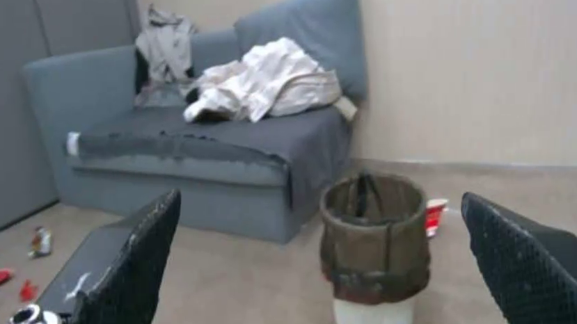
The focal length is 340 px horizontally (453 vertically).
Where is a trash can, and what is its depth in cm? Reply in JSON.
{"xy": [373, 258], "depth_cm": 69.4}
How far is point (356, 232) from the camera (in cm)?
68.2
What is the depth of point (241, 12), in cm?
185.9
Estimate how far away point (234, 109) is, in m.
1.384
